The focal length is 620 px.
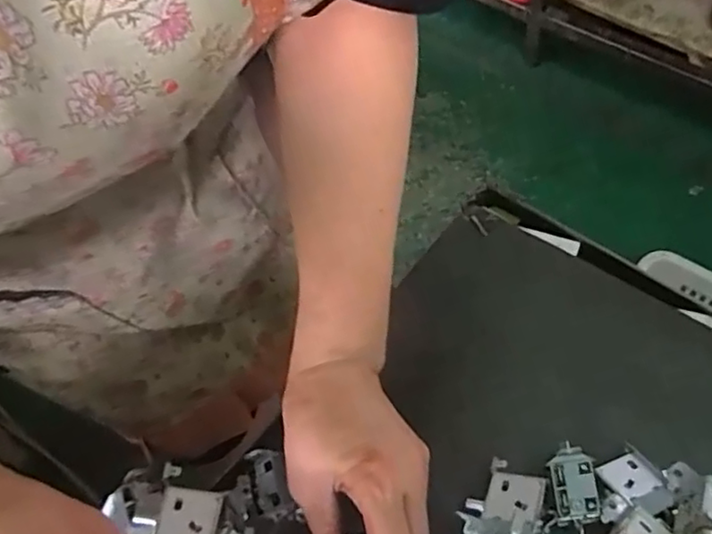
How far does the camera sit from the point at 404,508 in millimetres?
296

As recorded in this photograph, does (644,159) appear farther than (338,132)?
Yes

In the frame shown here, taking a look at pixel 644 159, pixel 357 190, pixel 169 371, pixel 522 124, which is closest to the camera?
pixel 357 190

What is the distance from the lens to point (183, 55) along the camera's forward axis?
0.251m

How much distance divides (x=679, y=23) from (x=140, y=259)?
134.6cm

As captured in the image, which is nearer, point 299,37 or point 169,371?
point 299,37

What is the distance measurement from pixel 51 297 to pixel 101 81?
0.192 m

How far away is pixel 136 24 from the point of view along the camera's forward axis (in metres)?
0.233

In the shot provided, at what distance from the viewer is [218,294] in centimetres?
49.6

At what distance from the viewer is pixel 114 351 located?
0.519m

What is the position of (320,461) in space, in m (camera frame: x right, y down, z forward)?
(-0.017, 0.100, 0.314)

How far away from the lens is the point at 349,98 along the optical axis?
0.342 m

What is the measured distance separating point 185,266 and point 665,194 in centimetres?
120.1

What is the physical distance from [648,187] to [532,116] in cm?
33.6

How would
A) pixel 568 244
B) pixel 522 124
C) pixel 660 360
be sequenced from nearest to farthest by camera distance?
pixel 660 360 → pixel 568 244 → pixel 522 124

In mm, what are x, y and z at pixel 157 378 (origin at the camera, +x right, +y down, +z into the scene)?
(-164, 97, 546)

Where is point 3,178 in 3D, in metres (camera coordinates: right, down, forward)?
(-0.118, -0.029, 0.235)

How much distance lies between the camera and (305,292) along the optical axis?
355 millimetres

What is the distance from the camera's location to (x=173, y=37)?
0.242 m

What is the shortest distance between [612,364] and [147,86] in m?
0.343

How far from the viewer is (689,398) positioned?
0.396m

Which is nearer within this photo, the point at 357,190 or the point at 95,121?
the point at 95,121

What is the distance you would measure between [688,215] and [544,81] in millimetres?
477
